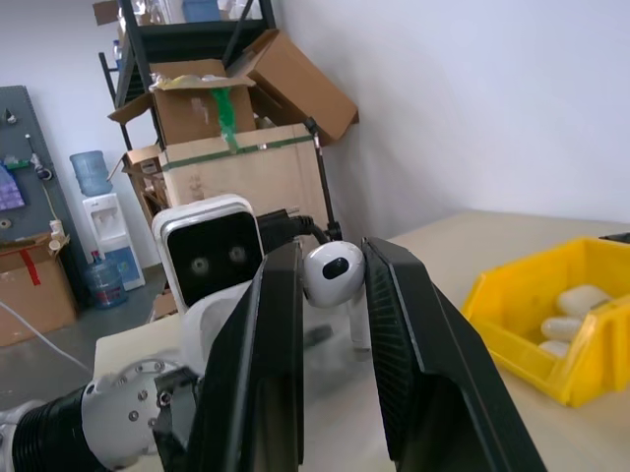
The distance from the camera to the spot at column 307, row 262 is 9.4 centimetres.
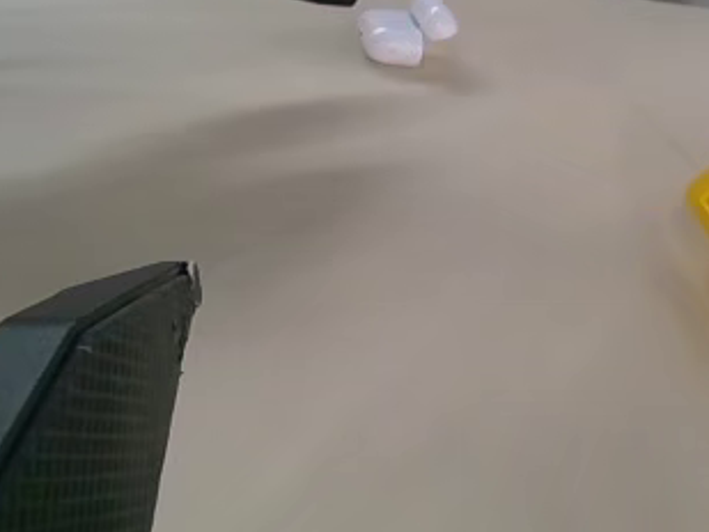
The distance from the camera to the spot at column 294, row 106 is 45.5 centimetres.
